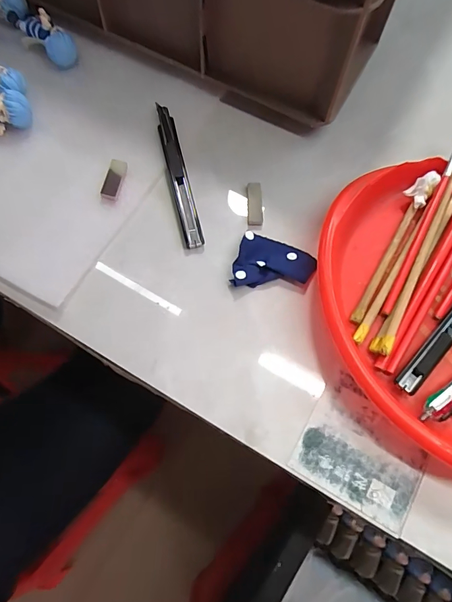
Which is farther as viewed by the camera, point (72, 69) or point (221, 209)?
point (72, 69)

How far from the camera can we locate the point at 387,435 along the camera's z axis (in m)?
0.261

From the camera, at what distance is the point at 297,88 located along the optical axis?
0.319m

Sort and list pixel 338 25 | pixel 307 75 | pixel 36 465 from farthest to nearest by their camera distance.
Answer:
pixel 36 465 > pixel 307 75 > pixel 338 25

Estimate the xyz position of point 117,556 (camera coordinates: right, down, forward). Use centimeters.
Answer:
(-26.4, 62.3, 93.0)

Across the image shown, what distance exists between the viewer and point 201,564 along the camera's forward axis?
2.842 ft

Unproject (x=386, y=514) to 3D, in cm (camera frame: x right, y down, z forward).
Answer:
(10.3, 13.7, 24.5)

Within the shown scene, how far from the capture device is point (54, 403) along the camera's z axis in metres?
0.452

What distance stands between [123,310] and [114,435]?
0.224 meters

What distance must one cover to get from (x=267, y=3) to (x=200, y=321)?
229 millimetres

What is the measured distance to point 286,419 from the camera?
0.264 m

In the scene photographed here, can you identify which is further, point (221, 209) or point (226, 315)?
point (221, 209)

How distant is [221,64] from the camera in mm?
349

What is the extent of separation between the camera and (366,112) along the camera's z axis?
347 millimetres

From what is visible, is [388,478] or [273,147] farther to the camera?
[273,147]

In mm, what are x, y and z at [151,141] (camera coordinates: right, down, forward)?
(-65, -140, 335)

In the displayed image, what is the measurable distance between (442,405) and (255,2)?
306 millimetres

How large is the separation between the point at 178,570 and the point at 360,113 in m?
0.980

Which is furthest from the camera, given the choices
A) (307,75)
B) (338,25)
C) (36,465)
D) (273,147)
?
(36,465)

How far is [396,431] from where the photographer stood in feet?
0.858

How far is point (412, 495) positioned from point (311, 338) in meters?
0.120

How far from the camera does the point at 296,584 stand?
396mm

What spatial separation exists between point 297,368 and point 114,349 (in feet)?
0.437
